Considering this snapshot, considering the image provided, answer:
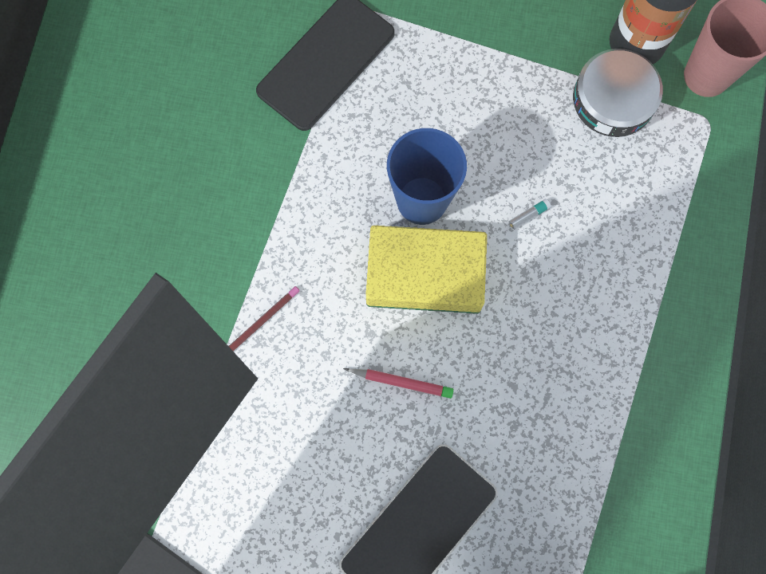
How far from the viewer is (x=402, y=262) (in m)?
0.912

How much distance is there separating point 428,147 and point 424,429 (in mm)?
268

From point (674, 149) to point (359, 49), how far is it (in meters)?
0.340

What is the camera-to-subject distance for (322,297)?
0.944m

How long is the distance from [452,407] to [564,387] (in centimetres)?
11.0

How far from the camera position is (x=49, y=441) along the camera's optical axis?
44.4cm

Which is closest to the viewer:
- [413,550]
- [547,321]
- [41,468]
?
[41,468]

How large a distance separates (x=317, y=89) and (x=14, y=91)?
0.340 metres

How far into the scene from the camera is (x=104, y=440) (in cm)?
51.9

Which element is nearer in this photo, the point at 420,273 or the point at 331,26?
the point at 420,273

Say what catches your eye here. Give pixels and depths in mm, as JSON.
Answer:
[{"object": "can", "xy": [617, 92], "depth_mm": 956}, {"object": "pencil", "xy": [264, 318], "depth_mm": 932}]

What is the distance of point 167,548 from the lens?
2.891 ft

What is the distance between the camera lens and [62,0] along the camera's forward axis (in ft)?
3.338

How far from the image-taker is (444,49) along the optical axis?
1005 mm

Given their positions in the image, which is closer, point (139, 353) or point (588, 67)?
point (139, 353)

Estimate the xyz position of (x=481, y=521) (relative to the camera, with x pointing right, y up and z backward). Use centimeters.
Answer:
(9.2, -21.9, -89.5)

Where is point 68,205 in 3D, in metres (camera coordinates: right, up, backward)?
(-0.317, 0.082, -0.966)

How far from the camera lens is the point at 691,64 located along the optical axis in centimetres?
96.6
